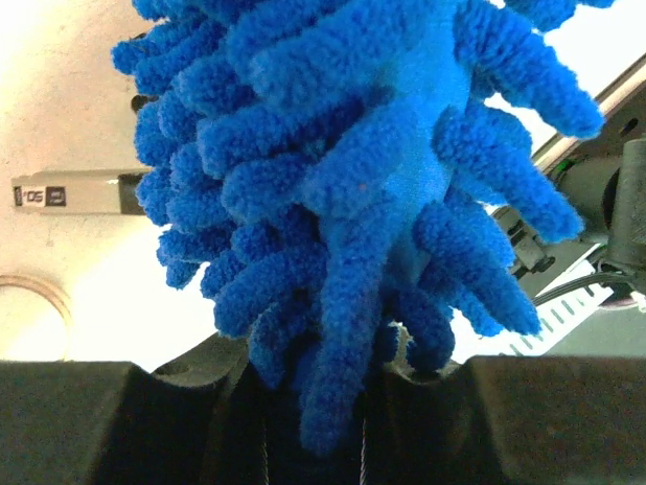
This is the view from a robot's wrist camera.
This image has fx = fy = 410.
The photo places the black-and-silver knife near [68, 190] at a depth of 0.260 meters.
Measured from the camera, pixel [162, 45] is 0.084 meters away.
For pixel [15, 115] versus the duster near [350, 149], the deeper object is pixel [15, 115].
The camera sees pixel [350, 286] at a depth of 0.070 meters.
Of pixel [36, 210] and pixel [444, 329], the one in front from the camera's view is pixel [444, 329].
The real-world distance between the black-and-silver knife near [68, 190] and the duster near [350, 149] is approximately 0.259 meters.
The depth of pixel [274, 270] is 0.076 meters.
